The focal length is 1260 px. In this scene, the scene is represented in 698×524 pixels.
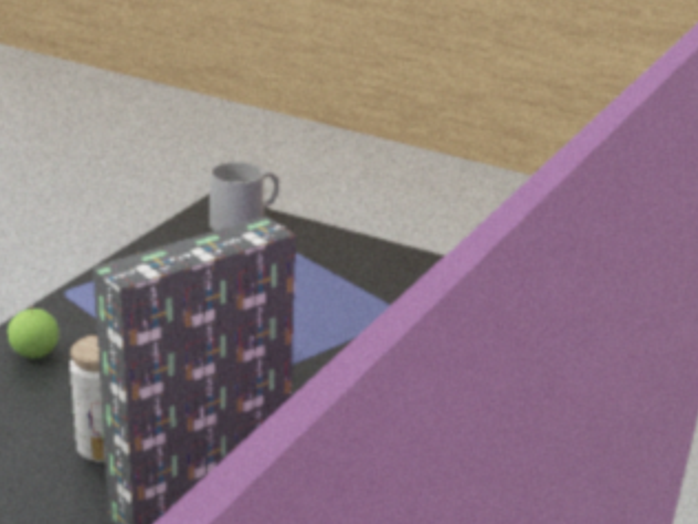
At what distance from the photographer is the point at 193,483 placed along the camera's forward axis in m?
1.305

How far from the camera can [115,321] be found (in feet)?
3.845

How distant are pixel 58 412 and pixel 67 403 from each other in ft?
0.070

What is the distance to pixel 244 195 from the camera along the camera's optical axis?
1.920 m

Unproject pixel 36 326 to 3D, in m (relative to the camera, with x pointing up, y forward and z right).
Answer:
(-0.080, 1.575, -0.397)

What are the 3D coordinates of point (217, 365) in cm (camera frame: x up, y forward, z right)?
(-10.5, 126.2, -13.3)

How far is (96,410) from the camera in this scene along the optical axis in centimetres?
137.2

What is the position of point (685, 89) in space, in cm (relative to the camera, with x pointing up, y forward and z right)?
(15.0, 114.3, 29.4)

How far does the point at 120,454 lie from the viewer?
124.8 centimetres

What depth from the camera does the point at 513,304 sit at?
844mm

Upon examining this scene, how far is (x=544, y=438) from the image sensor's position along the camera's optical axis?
1.027 meters

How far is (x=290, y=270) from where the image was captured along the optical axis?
127.7cm

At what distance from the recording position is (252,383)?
1.305m

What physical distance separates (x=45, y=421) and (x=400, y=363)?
0.899m

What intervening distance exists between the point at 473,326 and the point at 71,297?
1.079 m

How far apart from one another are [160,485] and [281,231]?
0.290 meters

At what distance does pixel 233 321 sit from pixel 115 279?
0.143 meters
